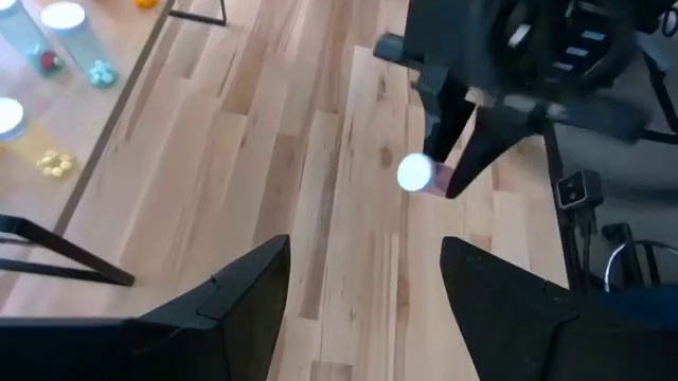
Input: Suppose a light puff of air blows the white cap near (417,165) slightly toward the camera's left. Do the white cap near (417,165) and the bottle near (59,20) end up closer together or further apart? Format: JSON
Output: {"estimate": "closer together"}
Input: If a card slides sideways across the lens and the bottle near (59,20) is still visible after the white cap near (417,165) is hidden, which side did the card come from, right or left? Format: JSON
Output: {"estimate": "right"}
